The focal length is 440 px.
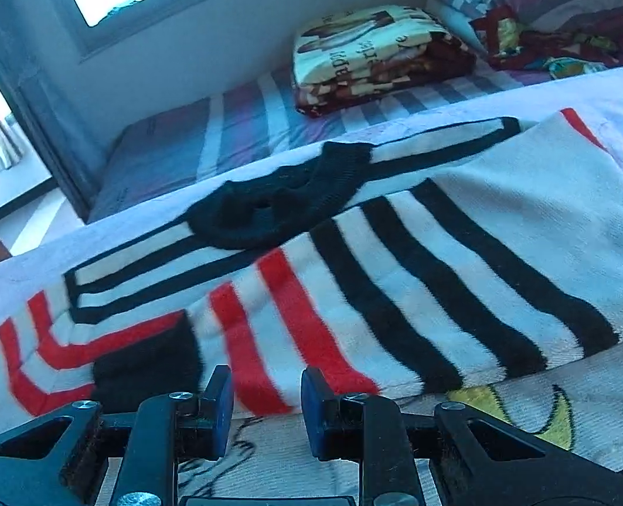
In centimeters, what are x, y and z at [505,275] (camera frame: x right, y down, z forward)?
(10.6, 1.1, 22.2)

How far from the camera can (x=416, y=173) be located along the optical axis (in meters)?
0.314

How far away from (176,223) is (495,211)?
24.9 centimetres

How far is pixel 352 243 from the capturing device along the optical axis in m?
0.270

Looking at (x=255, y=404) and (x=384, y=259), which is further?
(x=384, y=259)

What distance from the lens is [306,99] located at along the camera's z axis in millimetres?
1122

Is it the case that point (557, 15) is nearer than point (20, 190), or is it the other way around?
point (557, 15)

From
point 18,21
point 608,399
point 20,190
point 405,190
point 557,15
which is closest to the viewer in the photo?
point 608,399

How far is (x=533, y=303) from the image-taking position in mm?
202

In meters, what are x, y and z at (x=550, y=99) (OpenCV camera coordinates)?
(0.225, -0.144, 0.345)

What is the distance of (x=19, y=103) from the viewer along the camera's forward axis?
1390 millimetres

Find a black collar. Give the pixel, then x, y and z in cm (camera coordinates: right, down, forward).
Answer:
(286, 207), at (-1.8, -3.4, 32.7)

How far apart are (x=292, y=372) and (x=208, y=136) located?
1194 millimetres

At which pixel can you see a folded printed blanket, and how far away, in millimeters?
[374, 49], 1060 millimeters

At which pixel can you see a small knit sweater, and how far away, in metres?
(415, 289), 0.234 metres

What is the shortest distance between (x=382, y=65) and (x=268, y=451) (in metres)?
1.076

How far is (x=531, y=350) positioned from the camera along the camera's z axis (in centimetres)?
18.1

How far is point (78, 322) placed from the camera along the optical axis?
30.0 cm

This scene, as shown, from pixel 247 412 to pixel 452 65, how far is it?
3.684 ft

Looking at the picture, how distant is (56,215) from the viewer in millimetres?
2518
